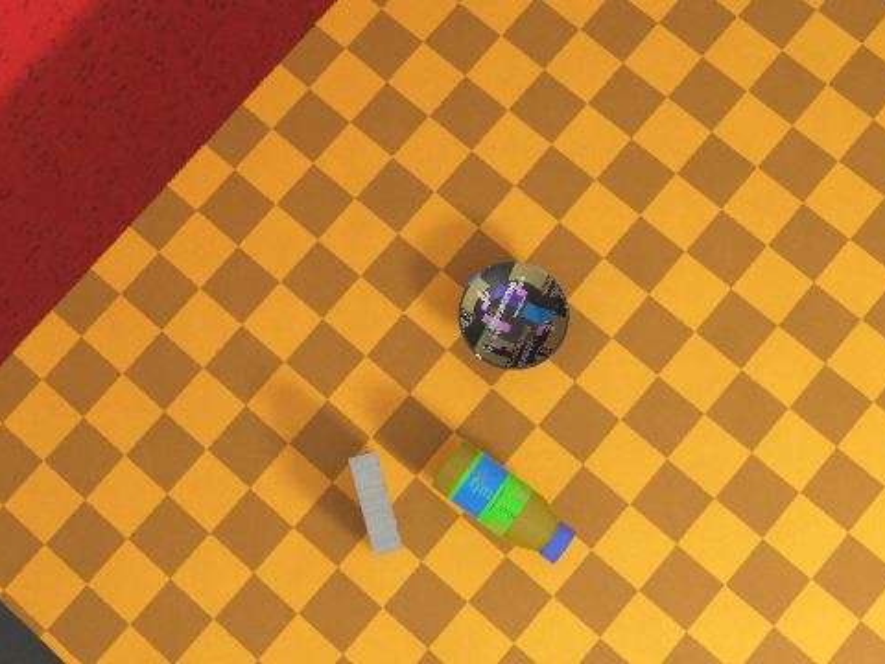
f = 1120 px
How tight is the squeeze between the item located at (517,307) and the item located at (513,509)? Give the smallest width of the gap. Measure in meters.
About 0.060 m
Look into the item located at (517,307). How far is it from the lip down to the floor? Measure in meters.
About 0.023 m
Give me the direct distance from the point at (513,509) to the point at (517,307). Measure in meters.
About 0.163 m
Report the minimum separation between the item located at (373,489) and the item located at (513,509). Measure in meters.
About 0.033 m
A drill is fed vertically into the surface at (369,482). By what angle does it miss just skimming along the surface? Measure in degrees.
About 89 degrees
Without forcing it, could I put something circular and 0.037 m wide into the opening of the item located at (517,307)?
Yes
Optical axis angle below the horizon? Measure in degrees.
About 80 degrees
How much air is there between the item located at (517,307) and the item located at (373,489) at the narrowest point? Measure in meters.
About 0.106 m
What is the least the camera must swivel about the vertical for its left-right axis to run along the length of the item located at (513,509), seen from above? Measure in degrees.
About 36 degrees
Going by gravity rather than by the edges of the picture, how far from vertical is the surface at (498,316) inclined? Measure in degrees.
About 90 degrees
